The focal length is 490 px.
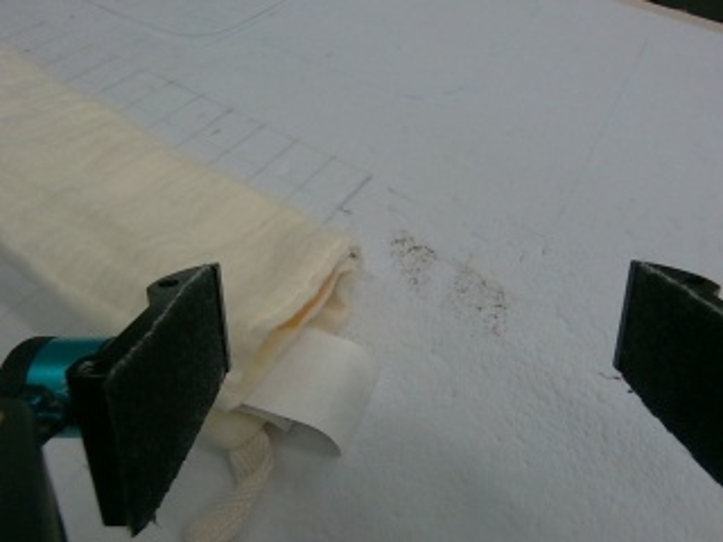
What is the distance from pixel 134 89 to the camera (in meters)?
0.237

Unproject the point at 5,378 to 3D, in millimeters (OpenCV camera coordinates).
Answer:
(-52, 16, 73)

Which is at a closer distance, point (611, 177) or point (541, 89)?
point (611, 177)

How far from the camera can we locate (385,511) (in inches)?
5.02

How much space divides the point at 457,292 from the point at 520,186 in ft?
0.219

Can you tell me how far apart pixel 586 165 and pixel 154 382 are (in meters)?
0.209

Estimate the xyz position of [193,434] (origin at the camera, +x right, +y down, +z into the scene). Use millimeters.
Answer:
(-29, 28, 85)

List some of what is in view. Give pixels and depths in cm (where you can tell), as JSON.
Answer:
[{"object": "cord", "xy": [247, 484]}, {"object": "white label", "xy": [303, 391], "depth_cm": 14.0}]

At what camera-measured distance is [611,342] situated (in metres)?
0.163

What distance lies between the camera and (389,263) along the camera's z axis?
0.588ft

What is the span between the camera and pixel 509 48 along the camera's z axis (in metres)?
0.285

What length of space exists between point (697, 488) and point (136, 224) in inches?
7.51

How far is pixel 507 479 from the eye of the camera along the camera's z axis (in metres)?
0.134

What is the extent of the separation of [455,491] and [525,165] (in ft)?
0.478

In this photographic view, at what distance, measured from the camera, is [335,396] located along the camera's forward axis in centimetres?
14.2

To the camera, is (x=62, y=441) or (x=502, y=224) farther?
(x=502, y=224)

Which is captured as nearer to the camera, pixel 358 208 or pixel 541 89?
pixel 358 208

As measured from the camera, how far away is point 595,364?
0.517 feet
